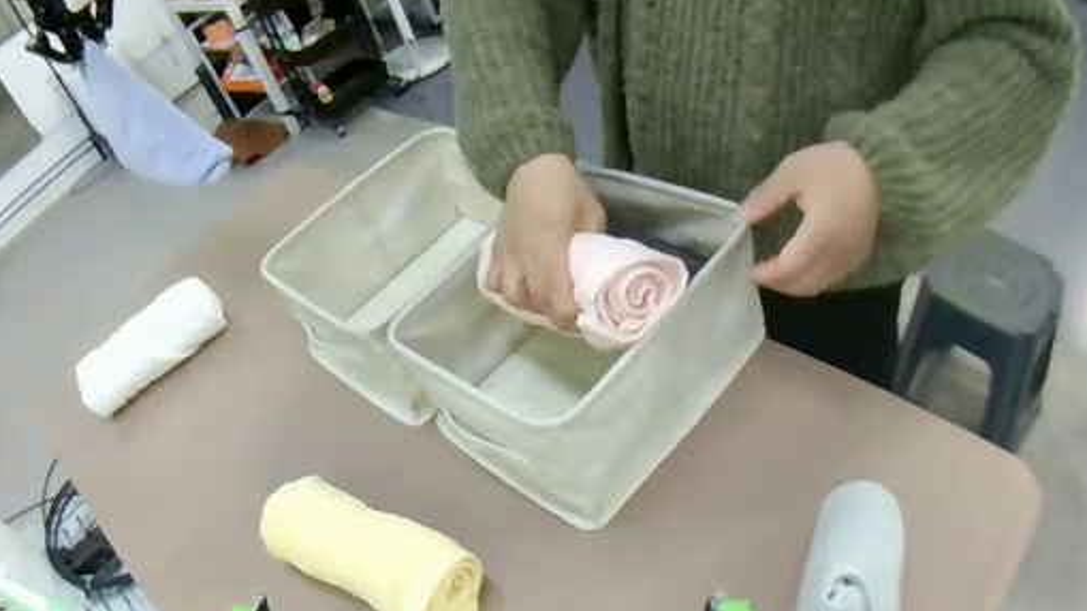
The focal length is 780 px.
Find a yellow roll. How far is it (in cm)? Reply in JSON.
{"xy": [417, 577], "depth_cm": 57.7}
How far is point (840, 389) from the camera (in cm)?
65.4
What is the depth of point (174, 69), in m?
3.990
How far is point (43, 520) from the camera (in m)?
1.058
